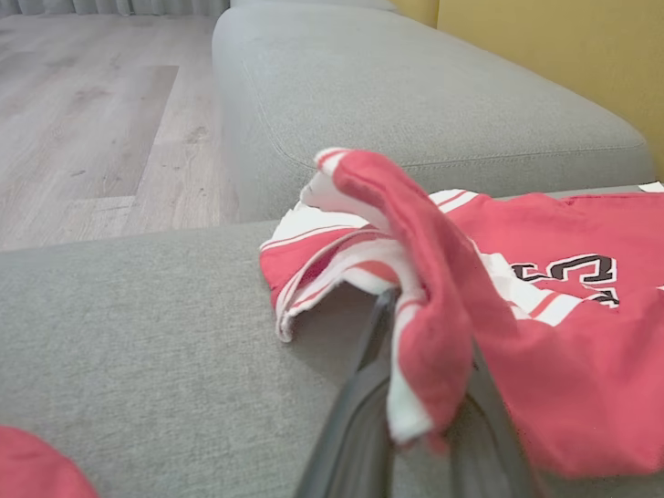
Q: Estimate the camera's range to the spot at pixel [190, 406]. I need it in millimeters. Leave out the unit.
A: 180
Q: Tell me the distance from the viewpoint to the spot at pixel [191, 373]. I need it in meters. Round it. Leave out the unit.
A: 0.19
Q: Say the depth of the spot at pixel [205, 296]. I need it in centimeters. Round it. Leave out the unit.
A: 24
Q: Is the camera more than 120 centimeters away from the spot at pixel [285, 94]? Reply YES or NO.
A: NO
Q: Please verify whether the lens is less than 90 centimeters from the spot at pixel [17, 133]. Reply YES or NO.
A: NO
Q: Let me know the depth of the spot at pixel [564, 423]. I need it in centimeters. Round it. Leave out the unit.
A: 13
